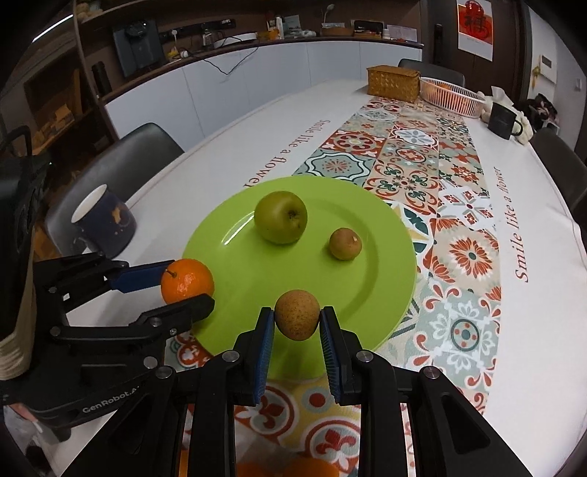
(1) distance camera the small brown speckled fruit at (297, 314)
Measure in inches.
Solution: 4.3 inches.
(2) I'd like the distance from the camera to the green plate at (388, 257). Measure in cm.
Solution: 18.5 centimeters.
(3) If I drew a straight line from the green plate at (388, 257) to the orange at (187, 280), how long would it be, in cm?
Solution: 16.2 centimeters.
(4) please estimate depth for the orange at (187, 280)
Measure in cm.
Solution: 14.4 centimeters.
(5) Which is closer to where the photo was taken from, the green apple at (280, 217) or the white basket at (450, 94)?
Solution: The green apple.
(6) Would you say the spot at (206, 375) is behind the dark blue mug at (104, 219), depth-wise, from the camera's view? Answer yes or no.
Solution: No.
